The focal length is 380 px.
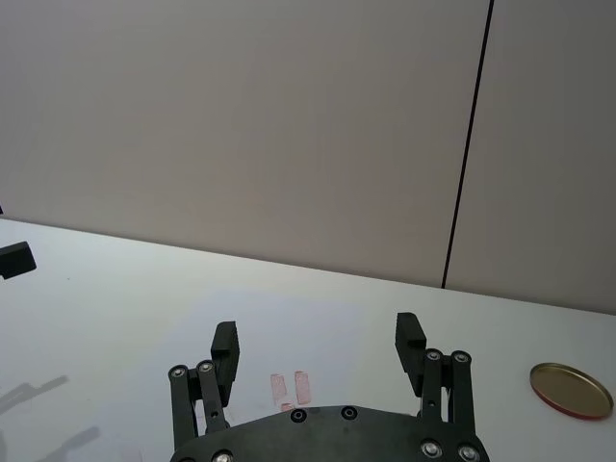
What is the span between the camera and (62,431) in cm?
31.7

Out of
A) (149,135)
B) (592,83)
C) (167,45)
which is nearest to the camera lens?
(592,83)

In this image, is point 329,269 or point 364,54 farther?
point 329,269

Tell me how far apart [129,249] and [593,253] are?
0.64m

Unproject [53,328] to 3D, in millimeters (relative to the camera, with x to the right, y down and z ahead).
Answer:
(-289, 111, 428)

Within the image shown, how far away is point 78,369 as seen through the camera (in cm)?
37.7

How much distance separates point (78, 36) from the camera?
1.760 feet

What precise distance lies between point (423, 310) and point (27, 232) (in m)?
0.67

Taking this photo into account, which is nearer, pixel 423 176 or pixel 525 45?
pixel 525 45

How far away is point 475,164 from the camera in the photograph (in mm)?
442

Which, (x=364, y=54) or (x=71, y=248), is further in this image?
(x=71, y=248)

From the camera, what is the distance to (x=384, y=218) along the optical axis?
501 millimetres

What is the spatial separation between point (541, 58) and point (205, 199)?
458 mm

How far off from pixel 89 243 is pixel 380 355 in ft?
1.64

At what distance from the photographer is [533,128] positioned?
1.345 ft

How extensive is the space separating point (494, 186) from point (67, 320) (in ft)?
1.73

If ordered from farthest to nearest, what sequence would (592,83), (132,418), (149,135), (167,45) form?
1. (149,135)
2. (167,45)
3. (592,83)
4. (132,418)

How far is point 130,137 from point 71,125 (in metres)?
0.11

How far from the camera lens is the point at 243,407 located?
0.34 meters

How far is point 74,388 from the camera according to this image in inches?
14.01

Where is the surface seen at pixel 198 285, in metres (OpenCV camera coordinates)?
(-0.146, 0.073, 0.511)

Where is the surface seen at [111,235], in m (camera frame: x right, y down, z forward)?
(-0.341, 0.007, 0.656)

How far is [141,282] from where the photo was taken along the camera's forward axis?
1.689 feet
